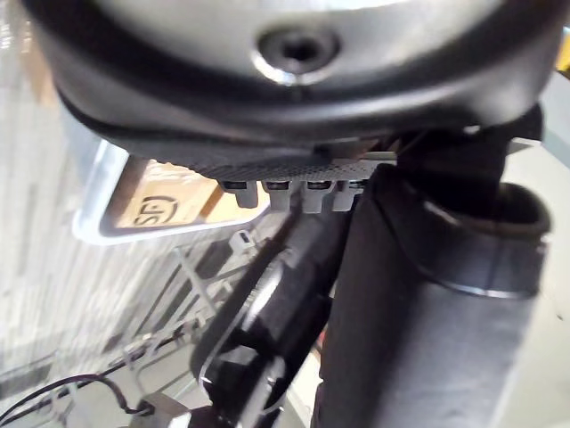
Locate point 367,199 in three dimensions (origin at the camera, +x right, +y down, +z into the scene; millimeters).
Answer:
(17, -7, 64)

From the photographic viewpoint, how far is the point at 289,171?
0.253ft

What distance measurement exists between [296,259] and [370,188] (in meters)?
0.182

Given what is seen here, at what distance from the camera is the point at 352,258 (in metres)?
0.069

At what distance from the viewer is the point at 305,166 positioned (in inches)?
2.75

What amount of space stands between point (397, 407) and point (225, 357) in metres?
0.219

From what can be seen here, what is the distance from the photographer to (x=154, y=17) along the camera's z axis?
38mm

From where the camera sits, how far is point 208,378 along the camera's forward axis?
9.52 inches

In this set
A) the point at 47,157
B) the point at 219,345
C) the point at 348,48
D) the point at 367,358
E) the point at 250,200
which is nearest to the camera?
the point at 348,48

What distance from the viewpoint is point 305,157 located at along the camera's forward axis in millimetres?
62

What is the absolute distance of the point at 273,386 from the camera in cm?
25.5

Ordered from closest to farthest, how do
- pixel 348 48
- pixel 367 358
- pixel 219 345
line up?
1. pixel 348 48
2. pixel 367 358
3. pixel 219 345

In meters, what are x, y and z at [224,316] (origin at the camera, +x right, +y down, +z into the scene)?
(-0.068, 0.084, 0.249)

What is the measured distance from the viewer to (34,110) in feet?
2.264

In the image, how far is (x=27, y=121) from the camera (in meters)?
0.697

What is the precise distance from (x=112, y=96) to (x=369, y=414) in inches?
3.35

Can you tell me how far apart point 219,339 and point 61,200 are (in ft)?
3.589

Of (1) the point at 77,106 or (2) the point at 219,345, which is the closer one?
(1) the point at 77,106

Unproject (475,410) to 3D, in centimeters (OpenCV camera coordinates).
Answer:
(3.9, 4.0, 5.7)

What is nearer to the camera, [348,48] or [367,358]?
[348,48]

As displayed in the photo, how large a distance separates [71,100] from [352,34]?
5.2 centimetres

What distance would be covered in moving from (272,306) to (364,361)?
0.625 feet
